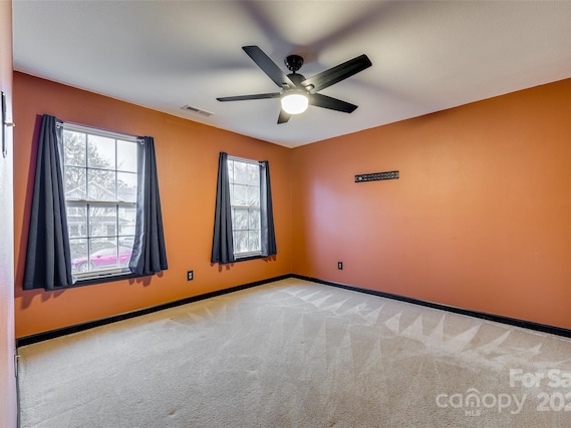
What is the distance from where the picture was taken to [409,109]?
11.1 ft

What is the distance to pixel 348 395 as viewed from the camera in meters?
1.83

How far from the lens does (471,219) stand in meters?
3.19

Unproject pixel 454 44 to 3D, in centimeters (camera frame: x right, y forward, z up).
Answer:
(127, 210, 127)

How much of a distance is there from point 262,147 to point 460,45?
3136mm

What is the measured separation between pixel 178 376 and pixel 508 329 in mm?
3093

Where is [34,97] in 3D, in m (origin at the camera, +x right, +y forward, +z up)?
(-2.31, 2.67, 1.07)

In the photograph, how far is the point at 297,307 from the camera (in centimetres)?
356

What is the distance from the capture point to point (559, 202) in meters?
2.64

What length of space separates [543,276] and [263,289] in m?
3.37

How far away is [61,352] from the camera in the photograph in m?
2.46

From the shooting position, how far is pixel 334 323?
3.03 m

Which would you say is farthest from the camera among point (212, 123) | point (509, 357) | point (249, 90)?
point (212, 123)

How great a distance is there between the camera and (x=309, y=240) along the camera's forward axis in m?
4.92

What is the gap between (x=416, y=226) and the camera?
3.64 metres

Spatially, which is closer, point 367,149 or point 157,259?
point 157,259

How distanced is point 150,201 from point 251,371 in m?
2.21

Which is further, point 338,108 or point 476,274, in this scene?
point 476,274

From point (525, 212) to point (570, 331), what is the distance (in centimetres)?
115

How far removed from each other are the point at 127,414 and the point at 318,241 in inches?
138

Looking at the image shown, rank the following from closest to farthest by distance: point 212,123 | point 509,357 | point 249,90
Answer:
point 509,357
point 249,90
point 212,123

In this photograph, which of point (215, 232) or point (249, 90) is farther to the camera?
point (215, 232)

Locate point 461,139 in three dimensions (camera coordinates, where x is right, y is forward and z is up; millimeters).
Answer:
(2049, 3259, 866)
